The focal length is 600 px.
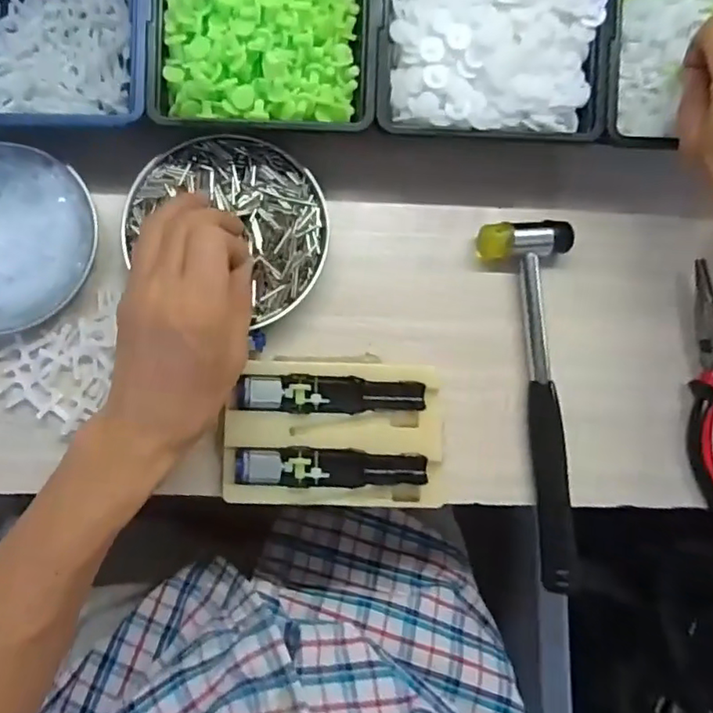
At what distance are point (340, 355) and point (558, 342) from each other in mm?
171

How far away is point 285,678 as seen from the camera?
378mm

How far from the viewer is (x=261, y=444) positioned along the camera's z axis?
37.5 centimetres

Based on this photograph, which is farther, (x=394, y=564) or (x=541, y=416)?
(x=394, y=564)

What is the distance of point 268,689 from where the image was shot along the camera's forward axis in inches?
14.92

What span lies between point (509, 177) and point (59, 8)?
1.125 ft

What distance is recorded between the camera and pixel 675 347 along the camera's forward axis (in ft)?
1.513

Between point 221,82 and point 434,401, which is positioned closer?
point 221,82

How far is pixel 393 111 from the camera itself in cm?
38.7

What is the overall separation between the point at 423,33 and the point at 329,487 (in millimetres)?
292

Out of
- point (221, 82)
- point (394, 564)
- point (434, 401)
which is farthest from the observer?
point (394, 564)

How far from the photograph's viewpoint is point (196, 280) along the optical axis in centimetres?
29.0

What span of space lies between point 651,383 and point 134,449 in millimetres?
356

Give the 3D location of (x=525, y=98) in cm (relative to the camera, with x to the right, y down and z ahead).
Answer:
(10.2, -16.5, 39.4)

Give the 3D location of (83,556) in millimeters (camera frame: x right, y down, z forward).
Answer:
(-140, 101, 289)

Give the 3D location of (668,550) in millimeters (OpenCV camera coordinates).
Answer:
(274, 174, 621)

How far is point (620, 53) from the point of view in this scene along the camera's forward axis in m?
0.409

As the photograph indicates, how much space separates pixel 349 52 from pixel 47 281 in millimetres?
246

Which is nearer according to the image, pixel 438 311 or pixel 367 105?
pixel 367 105

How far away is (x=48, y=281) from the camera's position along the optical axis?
0.358 metres

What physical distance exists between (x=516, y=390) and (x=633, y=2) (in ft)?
0.859

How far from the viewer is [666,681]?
0.632 m

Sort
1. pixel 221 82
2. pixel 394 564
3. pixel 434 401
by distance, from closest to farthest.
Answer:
pixel 221 82
pixel 434 401
pixel 394 564
